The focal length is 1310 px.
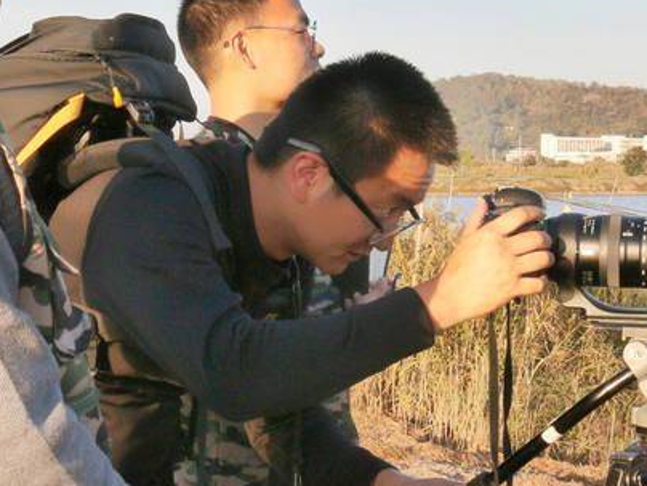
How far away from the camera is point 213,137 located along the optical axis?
2.68 metres

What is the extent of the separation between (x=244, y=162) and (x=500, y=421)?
2.14ft

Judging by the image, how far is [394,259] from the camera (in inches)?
354

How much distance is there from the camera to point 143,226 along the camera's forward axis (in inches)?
78.4

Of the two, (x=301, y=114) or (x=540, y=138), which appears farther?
(x=540, y=138)

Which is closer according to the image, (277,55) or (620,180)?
(277,55)

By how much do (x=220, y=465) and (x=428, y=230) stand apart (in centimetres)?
689

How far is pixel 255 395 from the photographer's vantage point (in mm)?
1905

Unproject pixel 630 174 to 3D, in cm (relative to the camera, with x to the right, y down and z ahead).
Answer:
(445, -100, 1876)

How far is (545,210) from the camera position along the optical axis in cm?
211

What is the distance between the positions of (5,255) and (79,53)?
1123mm

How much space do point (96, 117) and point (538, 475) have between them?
5.86m

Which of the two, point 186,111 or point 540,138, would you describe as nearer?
point 186,111

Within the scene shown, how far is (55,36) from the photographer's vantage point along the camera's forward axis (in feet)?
8.10

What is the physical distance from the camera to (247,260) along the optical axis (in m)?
2.37

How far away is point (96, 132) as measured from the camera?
2.22 meters

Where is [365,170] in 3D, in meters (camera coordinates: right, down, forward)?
(0.07, -0.12, 2.27)

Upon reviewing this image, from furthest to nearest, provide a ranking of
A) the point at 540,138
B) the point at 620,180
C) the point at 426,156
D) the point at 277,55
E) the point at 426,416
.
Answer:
the point at 540,138 → the point at 620,180 → the point at 426,416 → the point at 277,55 → the point at 426,156

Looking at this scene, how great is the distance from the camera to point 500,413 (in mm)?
2327

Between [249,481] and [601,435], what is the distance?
7.66 meters

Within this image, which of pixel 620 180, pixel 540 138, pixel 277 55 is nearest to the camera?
pixel 277 55

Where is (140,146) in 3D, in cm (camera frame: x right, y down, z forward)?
(-29, -15, 209)

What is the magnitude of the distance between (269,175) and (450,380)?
6683 mm
